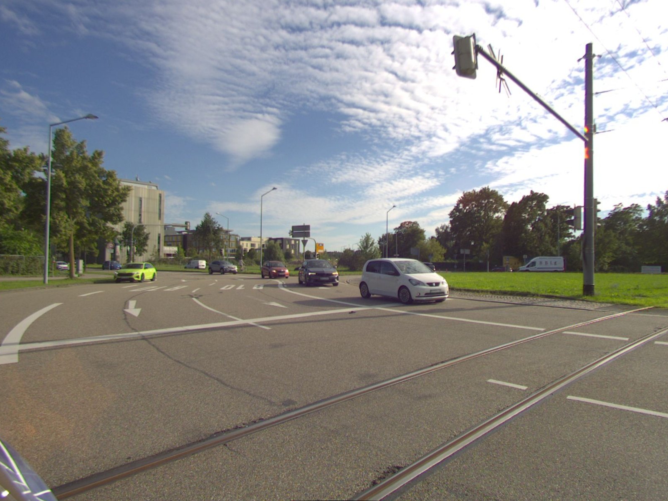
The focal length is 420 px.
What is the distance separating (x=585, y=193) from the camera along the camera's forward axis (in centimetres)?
1428

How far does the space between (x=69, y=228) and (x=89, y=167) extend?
4391 mm

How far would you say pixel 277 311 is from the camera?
1185 cm

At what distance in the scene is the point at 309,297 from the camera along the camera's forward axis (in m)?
15.9

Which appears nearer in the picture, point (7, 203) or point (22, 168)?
point (22, 168)

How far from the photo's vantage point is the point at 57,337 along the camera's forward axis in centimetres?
798

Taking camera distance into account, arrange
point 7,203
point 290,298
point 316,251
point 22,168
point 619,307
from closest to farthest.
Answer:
1. point 619,307
2. point 290,298
3. point 22,168
4. point 7,203
5. point 316,251

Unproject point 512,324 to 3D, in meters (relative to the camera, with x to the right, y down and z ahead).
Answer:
(4.02, 1.61, 9.35)

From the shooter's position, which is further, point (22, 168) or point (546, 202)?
point (546, 202)

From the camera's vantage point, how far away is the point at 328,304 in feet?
44.3

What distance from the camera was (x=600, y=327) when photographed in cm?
851

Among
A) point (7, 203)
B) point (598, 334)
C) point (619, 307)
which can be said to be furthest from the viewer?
point (7, 203)

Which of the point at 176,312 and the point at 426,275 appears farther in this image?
the point at 426,275

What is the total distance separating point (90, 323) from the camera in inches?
385

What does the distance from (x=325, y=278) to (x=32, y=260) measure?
3358cm

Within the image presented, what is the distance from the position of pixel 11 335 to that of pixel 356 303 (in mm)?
9019

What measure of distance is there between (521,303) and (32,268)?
4329 centimetres

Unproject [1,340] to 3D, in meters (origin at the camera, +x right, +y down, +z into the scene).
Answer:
(-6.04, 1.58, 7.65)

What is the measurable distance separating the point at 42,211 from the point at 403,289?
28522mm

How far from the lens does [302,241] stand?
41.5m

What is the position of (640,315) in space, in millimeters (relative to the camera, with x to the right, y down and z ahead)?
(7718, 1593, 10415)

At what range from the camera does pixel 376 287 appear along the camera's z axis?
14698 mm

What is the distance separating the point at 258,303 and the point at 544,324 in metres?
8.68
